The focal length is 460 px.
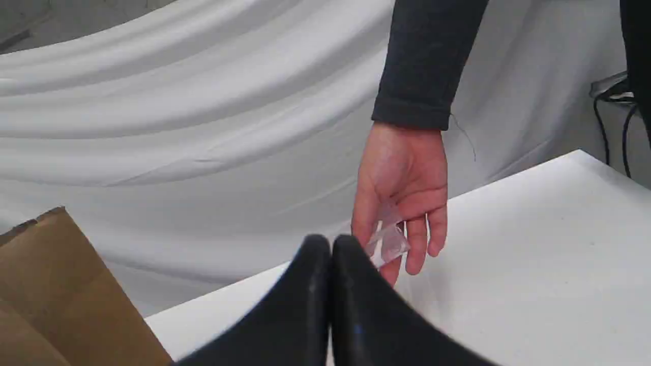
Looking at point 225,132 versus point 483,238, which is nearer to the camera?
point 483,238

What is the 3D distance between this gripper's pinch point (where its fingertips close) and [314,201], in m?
1.063

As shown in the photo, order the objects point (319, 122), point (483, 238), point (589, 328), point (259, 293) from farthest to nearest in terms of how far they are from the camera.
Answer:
point (319, 122)
point (259, 293)
point (483, 238)
point (589, 328)

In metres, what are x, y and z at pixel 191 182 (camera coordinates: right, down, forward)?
(-0.342, 0.063, 1.143)

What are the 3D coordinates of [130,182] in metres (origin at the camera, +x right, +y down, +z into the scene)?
(-0.491, 0.062, 1.145)

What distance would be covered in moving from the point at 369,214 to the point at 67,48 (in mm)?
984

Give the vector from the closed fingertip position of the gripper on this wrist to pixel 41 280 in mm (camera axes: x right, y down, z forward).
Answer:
(-179, 47, 169)

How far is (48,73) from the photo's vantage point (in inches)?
42.52

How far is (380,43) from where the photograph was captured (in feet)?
3.426

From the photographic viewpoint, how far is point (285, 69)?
104.8 centimetres

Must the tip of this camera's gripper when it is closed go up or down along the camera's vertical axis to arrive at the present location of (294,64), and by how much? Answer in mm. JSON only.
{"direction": "up", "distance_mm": 239}

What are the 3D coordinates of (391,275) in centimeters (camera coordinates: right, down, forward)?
(5.8, 11.2, 43.8)

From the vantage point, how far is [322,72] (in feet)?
3.468

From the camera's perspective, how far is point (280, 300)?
0.268ft

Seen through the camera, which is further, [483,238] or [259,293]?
[259,293]

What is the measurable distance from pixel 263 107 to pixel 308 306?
1030mm

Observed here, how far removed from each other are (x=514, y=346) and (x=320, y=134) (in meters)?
0.773

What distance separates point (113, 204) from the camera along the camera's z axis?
3.831 ft

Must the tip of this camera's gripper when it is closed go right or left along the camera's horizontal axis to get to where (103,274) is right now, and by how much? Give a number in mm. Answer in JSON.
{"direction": "left", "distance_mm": 143}

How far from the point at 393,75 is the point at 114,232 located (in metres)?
1.025

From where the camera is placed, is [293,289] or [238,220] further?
[238,220]

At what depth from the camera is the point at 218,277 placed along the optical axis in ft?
4.094

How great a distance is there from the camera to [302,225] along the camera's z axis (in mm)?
1204

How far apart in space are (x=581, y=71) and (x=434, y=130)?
905 mm

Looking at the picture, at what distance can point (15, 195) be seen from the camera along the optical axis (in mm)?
1179

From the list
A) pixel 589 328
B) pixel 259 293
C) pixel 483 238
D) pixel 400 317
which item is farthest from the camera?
pixel 259 293

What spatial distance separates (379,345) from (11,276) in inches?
11.98
